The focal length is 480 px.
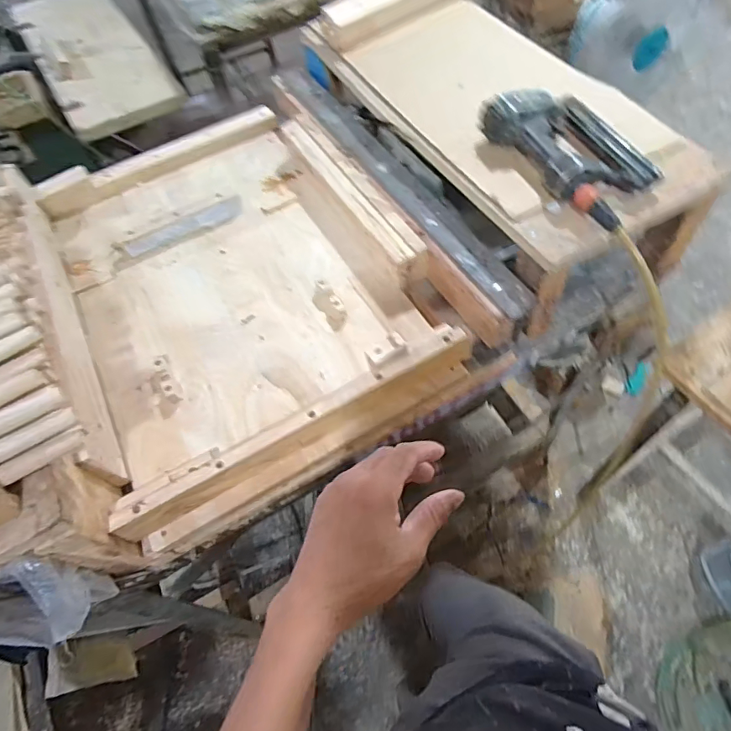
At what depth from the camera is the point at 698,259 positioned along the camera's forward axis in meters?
1.838

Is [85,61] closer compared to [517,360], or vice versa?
[517,360]

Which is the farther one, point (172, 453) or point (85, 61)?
point (85, 61)

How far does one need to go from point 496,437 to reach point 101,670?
118.0 cm

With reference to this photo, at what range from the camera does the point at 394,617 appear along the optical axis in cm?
132.0

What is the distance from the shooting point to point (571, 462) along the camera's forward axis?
4.922ft

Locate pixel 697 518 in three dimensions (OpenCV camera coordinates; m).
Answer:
(0.979, 0.451, 1.381)

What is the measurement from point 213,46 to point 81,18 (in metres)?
0.760

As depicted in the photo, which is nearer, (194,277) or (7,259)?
(7,259)

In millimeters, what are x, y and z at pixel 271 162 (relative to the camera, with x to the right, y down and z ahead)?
(-194, -420, 1009)

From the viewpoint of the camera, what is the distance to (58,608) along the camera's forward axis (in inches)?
20.22

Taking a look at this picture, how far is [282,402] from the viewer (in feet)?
2.383

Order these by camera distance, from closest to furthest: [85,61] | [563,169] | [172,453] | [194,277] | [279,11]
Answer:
1. [563,169]
2. [172,453]
3. [194,277]
4. [279,11]
5. [85,61]

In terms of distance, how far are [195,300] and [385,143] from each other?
17.73 inches

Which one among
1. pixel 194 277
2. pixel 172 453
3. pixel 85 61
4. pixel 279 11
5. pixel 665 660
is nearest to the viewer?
pixel 172 453

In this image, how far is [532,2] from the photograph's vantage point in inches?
71.78

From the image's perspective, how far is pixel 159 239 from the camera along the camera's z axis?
0.932 metres

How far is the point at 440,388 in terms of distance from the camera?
707 mm

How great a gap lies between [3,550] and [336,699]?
1043mm

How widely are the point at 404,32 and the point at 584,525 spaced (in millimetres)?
1343

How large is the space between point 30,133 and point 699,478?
90.65 inches

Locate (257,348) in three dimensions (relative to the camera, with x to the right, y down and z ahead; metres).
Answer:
(-0.172, -0.026, 0.780)

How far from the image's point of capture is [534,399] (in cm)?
158.9
